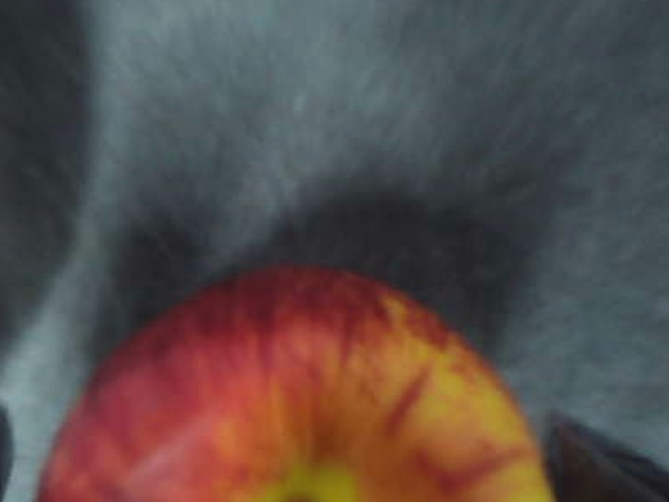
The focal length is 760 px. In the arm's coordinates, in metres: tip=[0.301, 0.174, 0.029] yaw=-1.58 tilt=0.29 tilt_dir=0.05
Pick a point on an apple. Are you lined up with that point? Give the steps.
Apple: at (300, 492)
Where the gripper would land: (278, 432)
Offset right in the image ≈ 0.003 m
Offset up in the image ≈ 0.005 m (measured in the arm's xy plane; from this camera angle, the point appears below the landing spot)
Image right, in the arm's axes = (cos(yaw), sin(yaw)) = (cos(-1.58), sin(-1.58)) = (-0.009, -1.000)
Image up, in the arm's axes = (-sin(yaw), cos(yaw)) = (1.000, -0.009)
Move = offset right × image right + offset up × image up = 0.003 × (-0.009, -1.000) + 0.005 × (1.000, -0.009) = (0.005, -0.003) m
Target = tip + move = (0.301, 0.174) + (0.005, -0.003) = (0.306, 0.171) m
Length of the move = √(0.005² + (-0.003)²) = 0.006 m
Lined up (within 0.02 m)? 0.006 < 0.02, so yes
